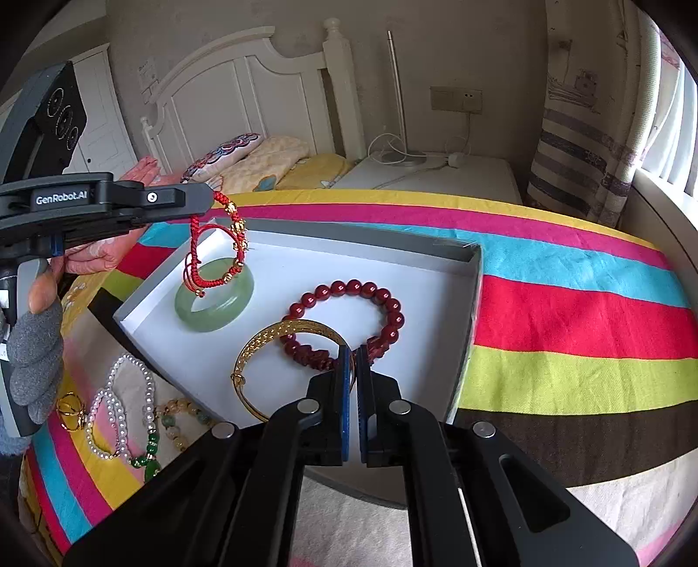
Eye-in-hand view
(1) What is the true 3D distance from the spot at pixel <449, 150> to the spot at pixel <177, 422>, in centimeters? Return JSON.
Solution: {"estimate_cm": 100.3}
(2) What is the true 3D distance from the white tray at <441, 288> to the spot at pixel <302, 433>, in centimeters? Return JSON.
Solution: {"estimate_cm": 14.9}
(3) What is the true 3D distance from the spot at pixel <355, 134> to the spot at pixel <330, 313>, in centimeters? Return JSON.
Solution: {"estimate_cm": 89.3}
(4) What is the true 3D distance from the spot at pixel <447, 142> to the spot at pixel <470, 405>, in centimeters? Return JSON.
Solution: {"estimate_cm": 92.2}
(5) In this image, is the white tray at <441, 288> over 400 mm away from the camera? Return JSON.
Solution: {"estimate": false}
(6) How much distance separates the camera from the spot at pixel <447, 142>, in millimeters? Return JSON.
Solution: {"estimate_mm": 796}
